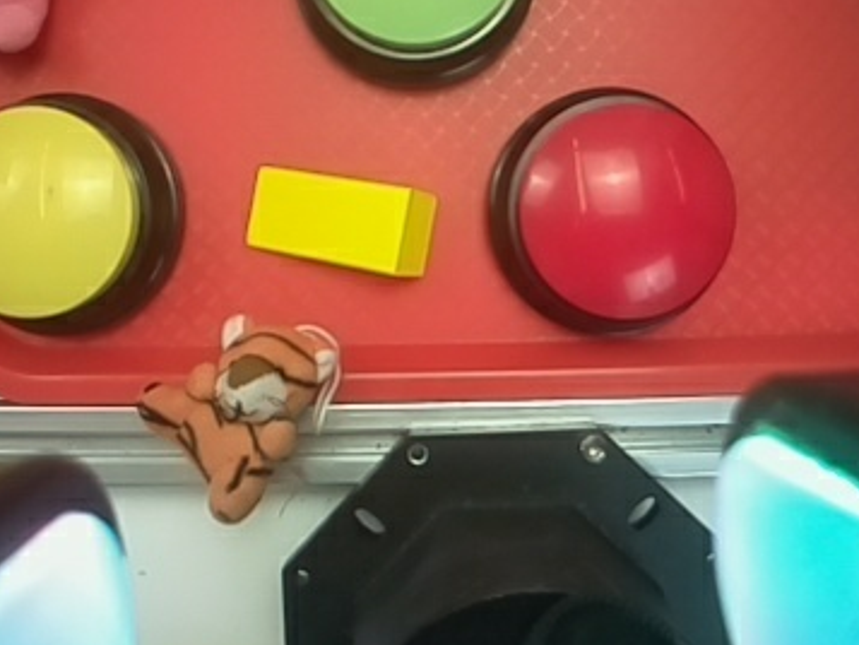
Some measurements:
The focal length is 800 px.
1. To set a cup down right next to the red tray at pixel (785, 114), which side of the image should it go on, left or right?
Right.
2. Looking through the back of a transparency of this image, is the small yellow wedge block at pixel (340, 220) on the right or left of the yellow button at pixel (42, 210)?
Left.
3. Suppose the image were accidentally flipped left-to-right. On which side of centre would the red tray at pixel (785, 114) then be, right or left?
Left.
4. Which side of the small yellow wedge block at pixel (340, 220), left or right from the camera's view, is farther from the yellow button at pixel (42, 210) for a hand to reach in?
Right.
